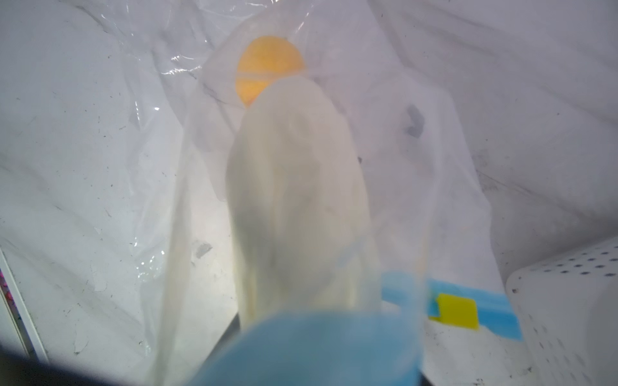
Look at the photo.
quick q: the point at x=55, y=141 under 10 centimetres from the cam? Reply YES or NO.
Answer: NO
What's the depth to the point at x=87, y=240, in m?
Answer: Roughly 0.223 metres from the viewpoint.
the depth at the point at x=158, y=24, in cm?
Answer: Close to 23.5 centimetres.
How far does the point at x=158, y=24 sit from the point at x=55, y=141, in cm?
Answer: Somewhere around 16.1 centimetres.
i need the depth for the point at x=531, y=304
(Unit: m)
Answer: About 0.165 metres.
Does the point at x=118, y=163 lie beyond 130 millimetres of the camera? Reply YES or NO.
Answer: YES
